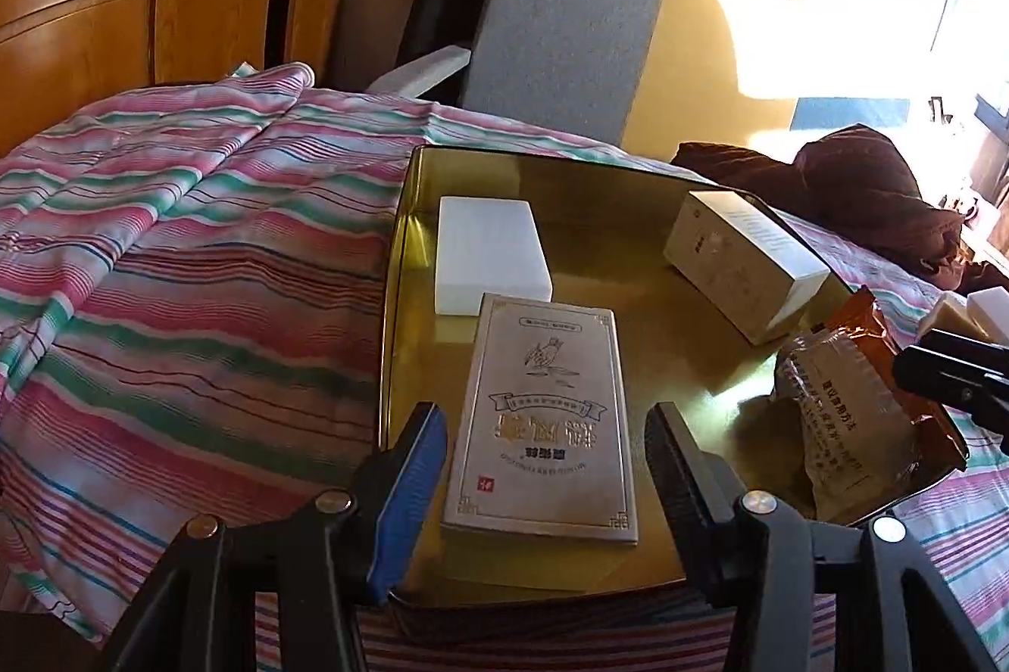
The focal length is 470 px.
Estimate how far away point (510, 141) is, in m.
0.458
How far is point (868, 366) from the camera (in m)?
0.183
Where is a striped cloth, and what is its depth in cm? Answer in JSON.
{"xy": [166, 275], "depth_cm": 20.4}
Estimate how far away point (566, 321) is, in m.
0.171
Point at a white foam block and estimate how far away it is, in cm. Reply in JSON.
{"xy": [489, 248], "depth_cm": 25.3}
